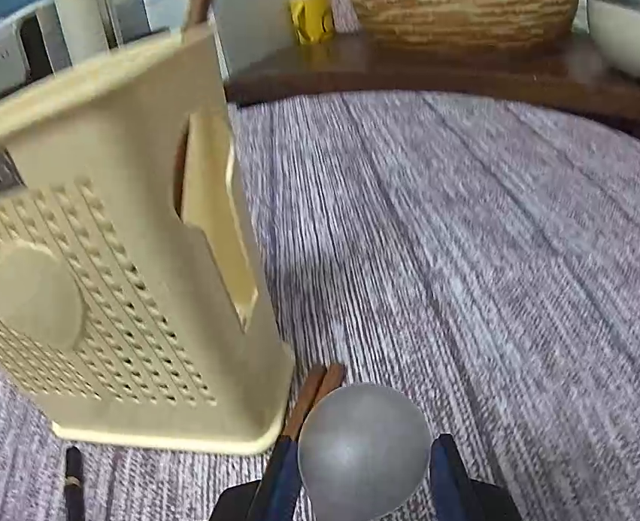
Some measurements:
- Is the camera more than 4 centimetres away from point (47, 105)?
- yes
- Is the camera more than 30 centimetres away from point (480, 421)?
- no
- Is the camera more than 20 centimetres away from point (298, 474)?
- no
